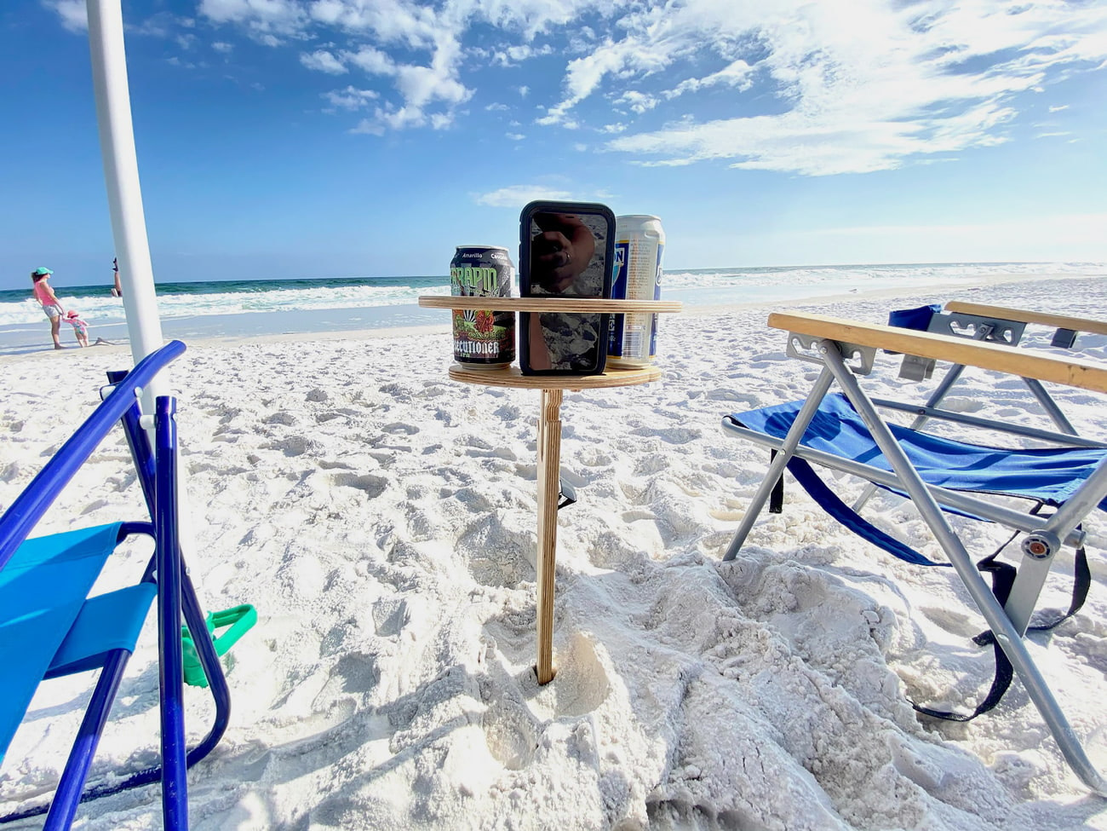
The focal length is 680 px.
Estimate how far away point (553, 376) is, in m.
0.66
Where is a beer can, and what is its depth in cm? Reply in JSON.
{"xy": [635, 287], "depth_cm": 68.1}
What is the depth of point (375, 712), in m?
0.77
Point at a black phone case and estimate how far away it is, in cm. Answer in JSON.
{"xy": [530, 287], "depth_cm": 64.1}
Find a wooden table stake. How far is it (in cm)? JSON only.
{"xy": [548, 429], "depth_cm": 72.0}
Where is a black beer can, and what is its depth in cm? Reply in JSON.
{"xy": [483, 324], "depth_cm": 66.3}
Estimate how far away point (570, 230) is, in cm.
62.8
